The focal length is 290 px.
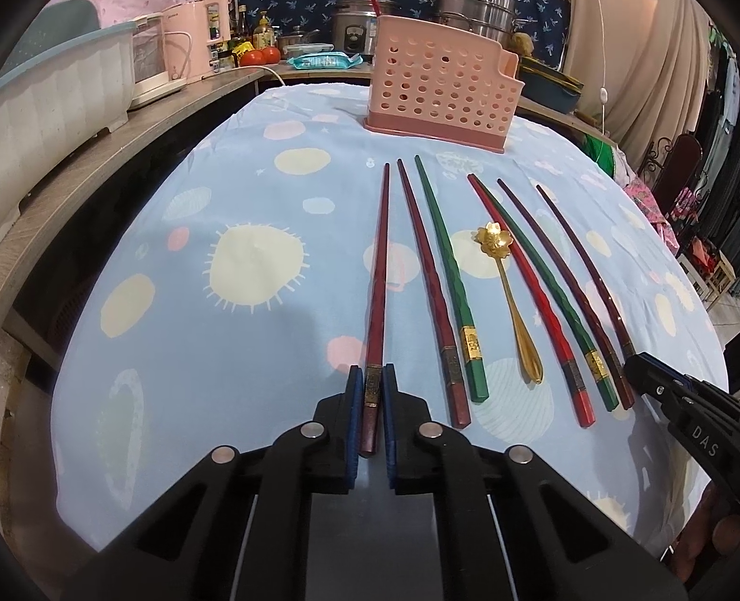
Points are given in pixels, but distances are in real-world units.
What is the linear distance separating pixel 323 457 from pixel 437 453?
2.9 centimetres

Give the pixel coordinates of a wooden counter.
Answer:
(86,179)

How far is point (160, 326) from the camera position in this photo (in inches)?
5.20

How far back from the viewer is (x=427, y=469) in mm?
62

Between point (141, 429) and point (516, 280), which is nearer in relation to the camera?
point (141, 429)

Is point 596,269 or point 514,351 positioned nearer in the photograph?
point 514,351

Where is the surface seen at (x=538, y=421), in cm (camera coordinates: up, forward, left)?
(-6.0, 11.8, -8.3)

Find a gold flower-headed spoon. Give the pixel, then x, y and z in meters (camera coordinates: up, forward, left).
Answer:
(509, 293), at (0.004, 0.168, -0.087)

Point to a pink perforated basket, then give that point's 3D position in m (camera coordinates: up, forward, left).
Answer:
(443, 98), at (0.226, 0.264, -0.082)

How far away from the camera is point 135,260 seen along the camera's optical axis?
159mm

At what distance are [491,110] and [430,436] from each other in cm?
35.7

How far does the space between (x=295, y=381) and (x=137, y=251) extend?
0.162 m

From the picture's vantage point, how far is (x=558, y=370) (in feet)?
0.447

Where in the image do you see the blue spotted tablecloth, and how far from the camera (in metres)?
(257,350), 0.131 metres

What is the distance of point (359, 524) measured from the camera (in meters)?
0.089

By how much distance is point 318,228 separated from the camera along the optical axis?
18.7cm

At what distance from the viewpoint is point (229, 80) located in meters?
0.398

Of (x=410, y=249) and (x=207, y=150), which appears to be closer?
(x=410, y=249)

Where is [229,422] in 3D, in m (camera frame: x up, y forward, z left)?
(-0.053, 0.108, 0.061)

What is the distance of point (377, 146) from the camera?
0.902 feet

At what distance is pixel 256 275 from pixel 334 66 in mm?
738
